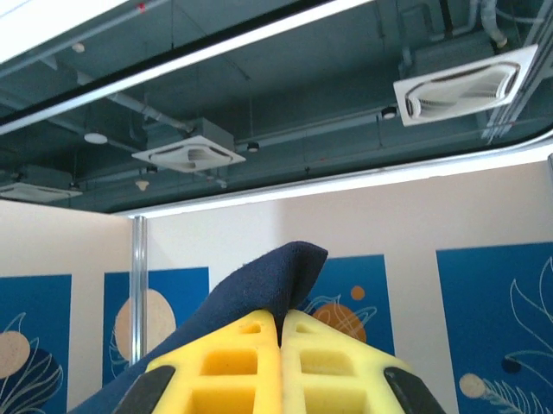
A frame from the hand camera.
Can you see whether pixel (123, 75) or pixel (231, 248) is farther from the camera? pixel (123, 75)
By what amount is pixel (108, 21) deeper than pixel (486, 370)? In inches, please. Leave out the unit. 68.2
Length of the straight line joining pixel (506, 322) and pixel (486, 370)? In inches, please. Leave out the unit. 4.6
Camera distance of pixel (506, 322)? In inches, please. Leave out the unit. 29.5
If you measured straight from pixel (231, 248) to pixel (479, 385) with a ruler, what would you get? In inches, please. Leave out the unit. 28.4
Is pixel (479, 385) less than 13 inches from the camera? No
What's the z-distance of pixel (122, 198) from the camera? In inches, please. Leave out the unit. 174.6
